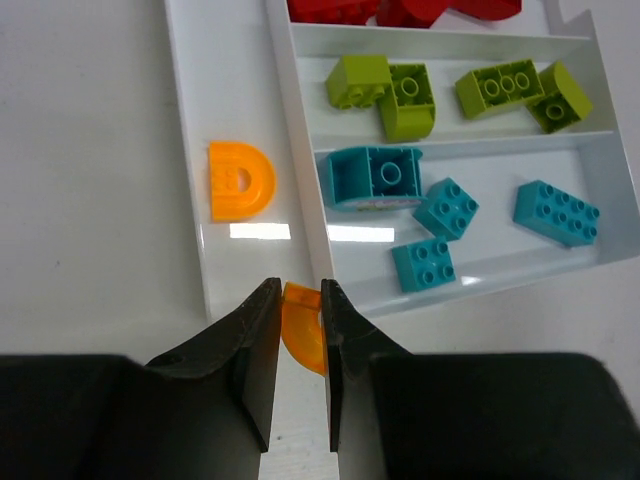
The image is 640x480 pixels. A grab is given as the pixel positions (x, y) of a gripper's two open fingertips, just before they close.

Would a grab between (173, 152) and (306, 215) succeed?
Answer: No

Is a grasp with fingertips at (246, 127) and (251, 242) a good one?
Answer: Yes

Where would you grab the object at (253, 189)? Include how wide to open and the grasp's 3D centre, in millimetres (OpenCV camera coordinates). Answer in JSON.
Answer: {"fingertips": [[237, 256], [246, 117]], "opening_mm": 89, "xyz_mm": [-50, -38, 244]}

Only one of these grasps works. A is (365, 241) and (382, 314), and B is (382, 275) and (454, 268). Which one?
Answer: B

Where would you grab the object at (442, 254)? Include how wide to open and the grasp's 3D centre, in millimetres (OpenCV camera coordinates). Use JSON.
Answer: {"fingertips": [[406, 230], [425, 299]], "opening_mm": 49, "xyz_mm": [65, 13, 271]}

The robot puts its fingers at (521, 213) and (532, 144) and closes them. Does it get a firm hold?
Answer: No

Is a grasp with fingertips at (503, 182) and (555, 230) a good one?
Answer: No

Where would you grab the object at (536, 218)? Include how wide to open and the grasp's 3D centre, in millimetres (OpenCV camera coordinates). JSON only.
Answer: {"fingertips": [[526, 247], [548, 175]], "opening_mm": 66, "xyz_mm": [172, -28, 309]}

